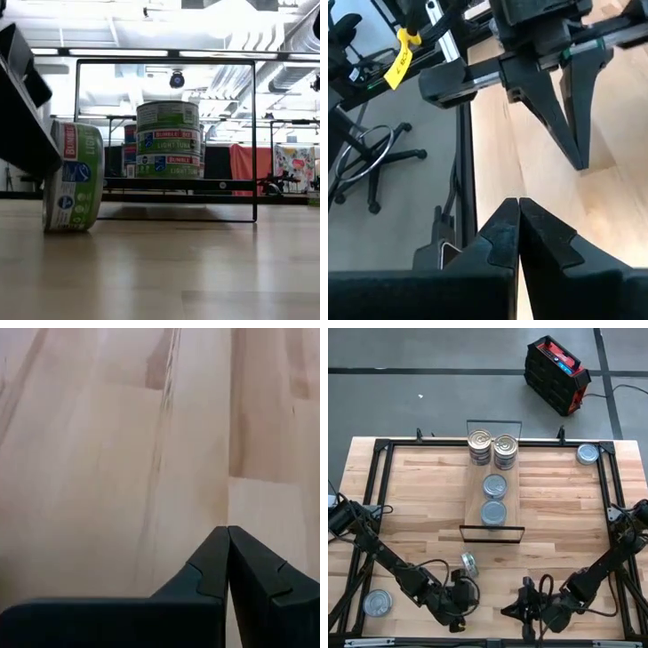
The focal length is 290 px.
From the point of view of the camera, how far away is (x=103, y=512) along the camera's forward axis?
0.149 m

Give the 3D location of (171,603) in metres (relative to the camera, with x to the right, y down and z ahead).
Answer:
(0.001, 0.014, 0.035)

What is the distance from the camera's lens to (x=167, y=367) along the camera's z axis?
19.3 centimetres

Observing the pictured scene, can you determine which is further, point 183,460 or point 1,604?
point 183,460

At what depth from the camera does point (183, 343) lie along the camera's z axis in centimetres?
20.3

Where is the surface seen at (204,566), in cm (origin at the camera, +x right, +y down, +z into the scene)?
(1.1, 2.0, 7.1)

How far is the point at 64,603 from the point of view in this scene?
3.7 centimetres

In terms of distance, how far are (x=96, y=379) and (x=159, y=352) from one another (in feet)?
0.157

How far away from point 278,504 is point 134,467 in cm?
8.2

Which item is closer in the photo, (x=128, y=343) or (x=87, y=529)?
(x=87, y=529)

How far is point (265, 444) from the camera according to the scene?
0.169m

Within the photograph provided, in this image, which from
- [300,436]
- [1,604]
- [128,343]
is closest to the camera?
[1,604]

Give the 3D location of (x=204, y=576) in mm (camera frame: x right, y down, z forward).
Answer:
(10, 20, 66)

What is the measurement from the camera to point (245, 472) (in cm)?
16.1

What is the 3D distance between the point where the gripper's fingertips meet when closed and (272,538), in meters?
0.050

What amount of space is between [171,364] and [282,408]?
8.0 centimetres

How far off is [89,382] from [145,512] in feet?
0.300

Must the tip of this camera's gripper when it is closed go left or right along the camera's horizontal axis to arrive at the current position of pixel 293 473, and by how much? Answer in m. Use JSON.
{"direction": "right", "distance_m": 0.053}

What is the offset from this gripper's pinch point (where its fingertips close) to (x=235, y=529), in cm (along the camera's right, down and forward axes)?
(0.0, -0.6, -0.9)

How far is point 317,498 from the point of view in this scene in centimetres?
15.5

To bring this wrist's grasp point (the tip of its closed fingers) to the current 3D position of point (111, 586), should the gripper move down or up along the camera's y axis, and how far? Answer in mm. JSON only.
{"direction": "down", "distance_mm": 24}

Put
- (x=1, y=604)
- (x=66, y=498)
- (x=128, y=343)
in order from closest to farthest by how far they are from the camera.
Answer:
(x=1, y=604) < (x=66, y=498) < (x=128, y=343)

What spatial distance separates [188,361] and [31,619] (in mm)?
193

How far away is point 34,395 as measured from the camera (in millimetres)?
179

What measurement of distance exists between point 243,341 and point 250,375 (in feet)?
0.111

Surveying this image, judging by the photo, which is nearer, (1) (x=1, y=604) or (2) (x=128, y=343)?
(1) (x=1, y=604)

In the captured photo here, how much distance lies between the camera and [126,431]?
6.70 inches
